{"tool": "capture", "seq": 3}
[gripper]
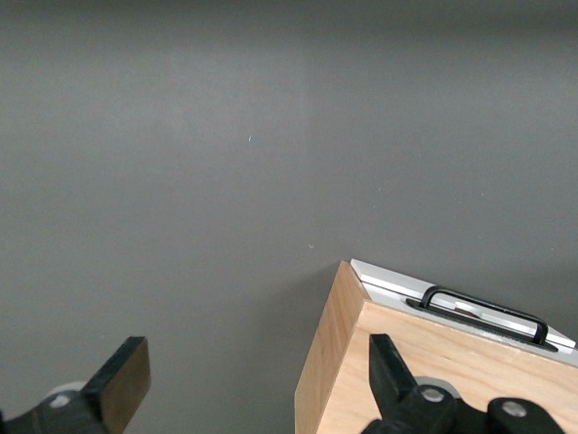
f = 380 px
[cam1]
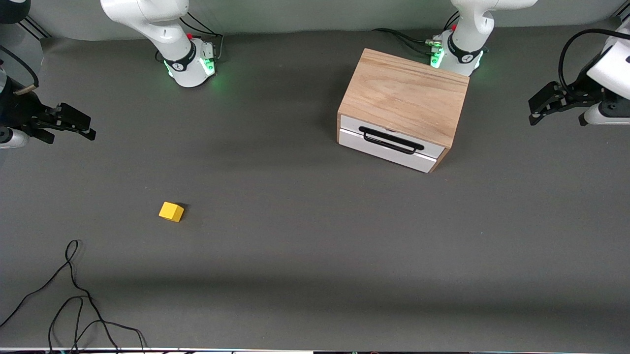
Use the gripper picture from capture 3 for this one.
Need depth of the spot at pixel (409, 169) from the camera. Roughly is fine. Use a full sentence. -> In camera coordinates, the spot at pixel (409, 169) has a depth of 62 cm.
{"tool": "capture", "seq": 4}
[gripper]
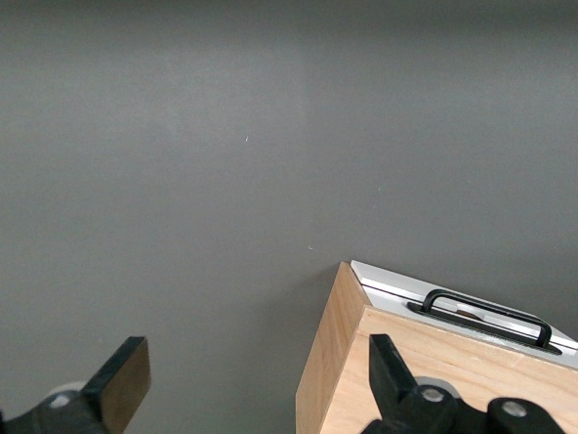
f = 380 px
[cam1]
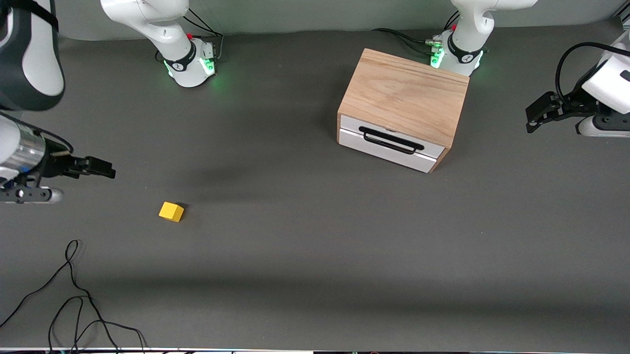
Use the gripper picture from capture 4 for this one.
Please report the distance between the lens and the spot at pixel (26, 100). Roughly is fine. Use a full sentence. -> The spot at pixel (26, 100) appears at a camera distance of 59 cm.
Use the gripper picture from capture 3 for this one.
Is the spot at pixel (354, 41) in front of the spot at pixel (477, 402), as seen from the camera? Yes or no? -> No.
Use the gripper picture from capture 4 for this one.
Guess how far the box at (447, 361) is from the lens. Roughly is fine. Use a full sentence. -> The z-distance from the camera to the box at (447, 361) is 43 cm.
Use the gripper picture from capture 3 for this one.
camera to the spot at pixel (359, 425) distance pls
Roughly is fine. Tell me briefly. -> The spot at pixel (359, 425) sits 45 cm from the camera.
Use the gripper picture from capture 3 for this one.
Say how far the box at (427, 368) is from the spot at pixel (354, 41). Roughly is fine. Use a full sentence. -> The 3D distance between the box at (427, 368) and the spot at pixel (354, 41) comes to 49 cm.
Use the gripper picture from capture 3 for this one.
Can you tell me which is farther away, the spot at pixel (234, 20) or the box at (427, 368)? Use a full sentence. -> Of the spot at pixel (234, 20) and the box at (427, 368), the one with the larger depth is the spot at pixel (234, 20).
